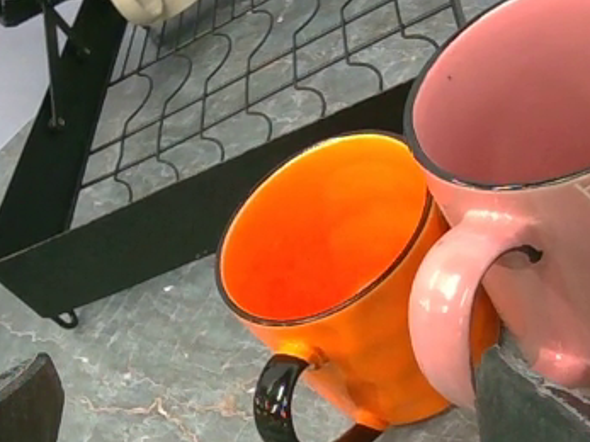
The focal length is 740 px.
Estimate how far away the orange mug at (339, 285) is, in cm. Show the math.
Physical size ≈ 11.4 cm
Endpoints: (303, 151), (380, 432)
Size in pixels = √((380 − 303)² + (432 − 151)²) = 291 px
Depth = focal length × physical size ÷ size in pixels = 740 × 11.4 ÷ 291 = 29.0 cm
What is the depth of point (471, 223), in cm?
19.4
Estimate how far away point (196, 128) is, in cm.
49.5
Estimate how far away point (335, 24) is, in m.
0.475
